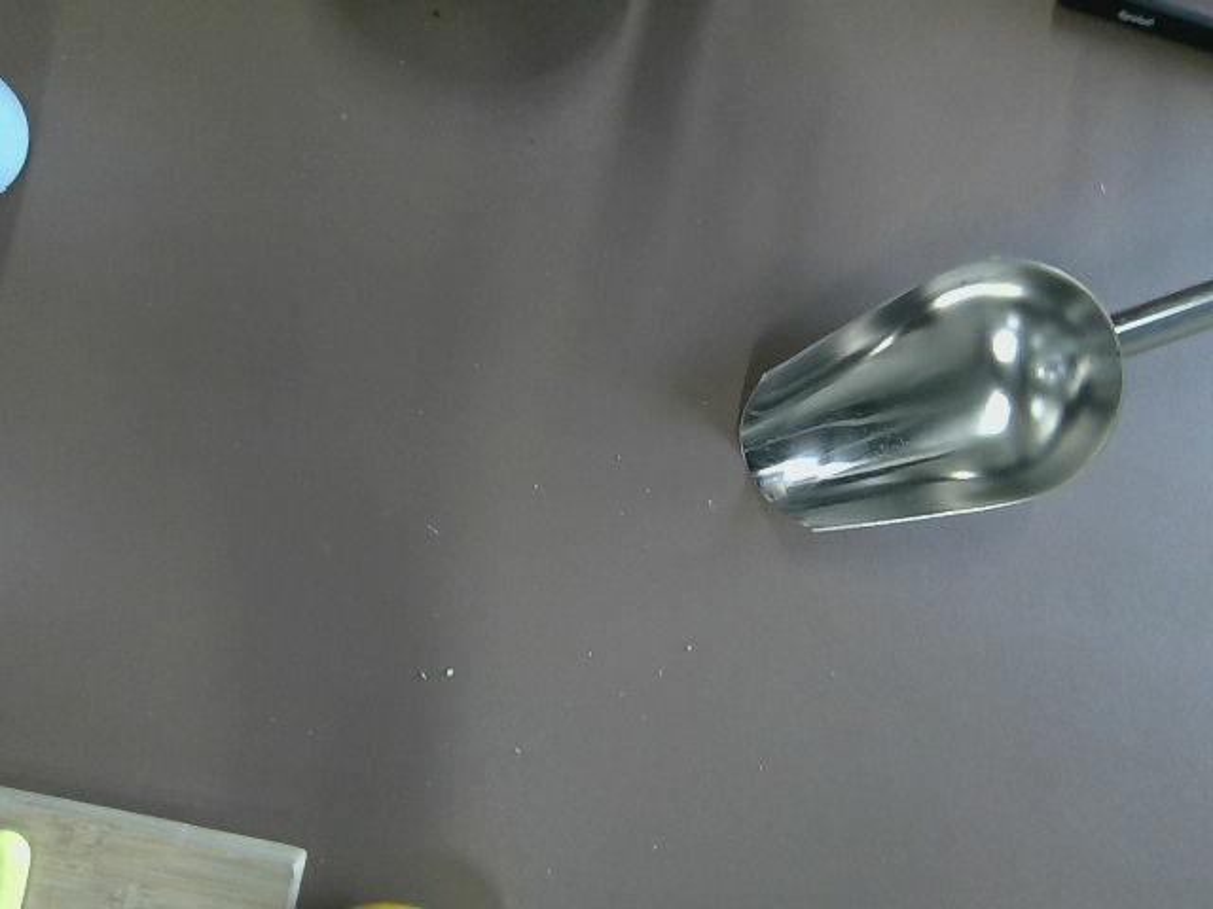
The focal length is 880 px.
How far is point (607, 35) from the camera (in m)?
0.372
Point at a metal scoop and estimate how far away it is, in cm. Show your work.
Pixel: (967, 396)
Opposite edges: (932, 281), (1038, 493)
Size in the image = √((1038 - 932)² + (493 - 281)²) = 237 px
Actual size ≈ 9.7 cm
Depth = focal length × actual size / size in the image = 880 × 9.7 / 237 = 36.0 cm
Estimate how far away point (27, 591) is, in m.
0.356
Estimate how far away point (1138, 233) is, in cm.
39.3
